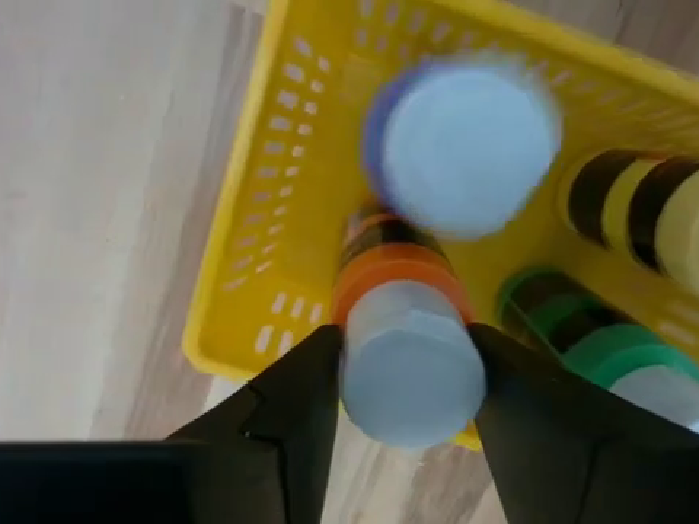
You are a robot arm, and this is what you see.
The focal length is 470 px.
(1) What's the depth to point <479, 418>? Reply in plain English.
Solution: Point <479, 418> sits 9.3 centimetres from the camera.
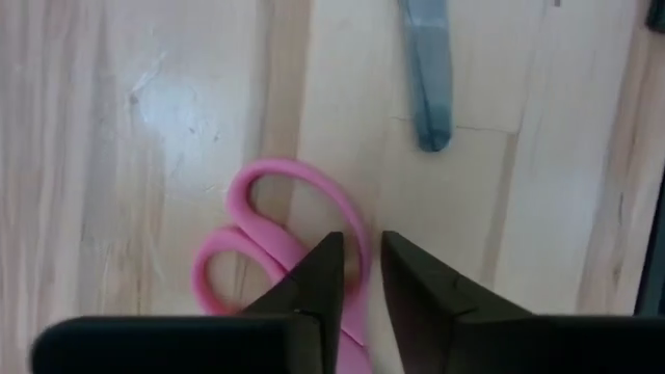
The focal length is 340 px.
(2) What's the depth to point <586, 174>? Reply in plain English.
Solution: Point <586, 174> sits 10.7 centimetres from the camera.
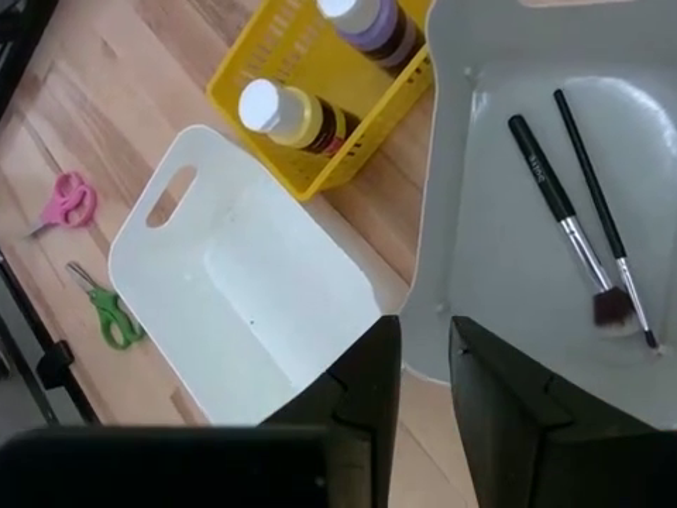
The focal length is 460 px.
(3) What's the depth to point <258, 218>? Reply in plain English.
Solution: Point <258, 218> sits 37.3 centimetres from the camera.
